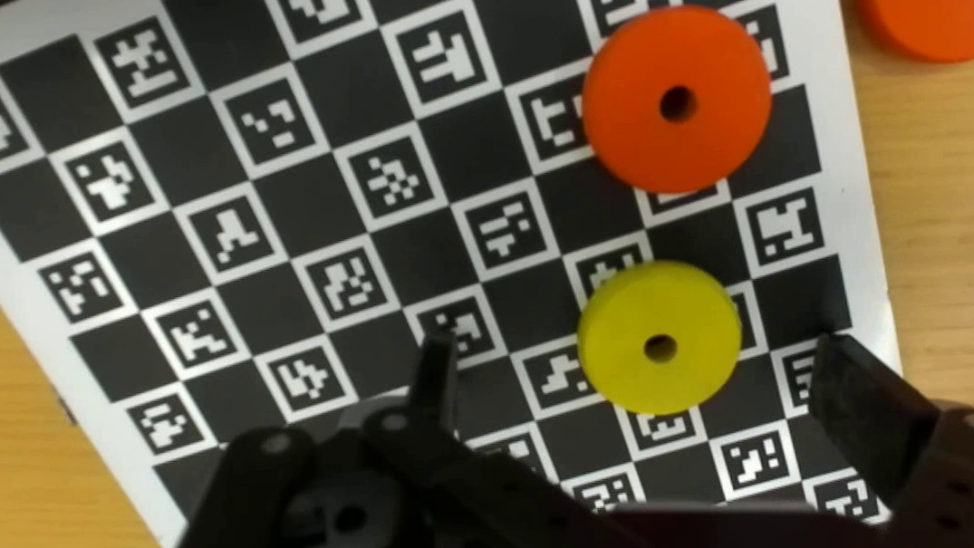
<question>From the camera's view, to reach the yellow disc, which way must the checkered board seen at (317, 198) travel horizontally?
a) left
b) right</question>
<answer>b)</answer>
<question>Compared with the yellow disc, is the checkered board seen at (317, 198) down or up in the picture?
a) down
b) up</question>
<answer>b)</answer>
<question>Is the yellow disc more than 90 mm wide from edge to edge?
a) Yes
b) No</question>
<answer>b)</answer>
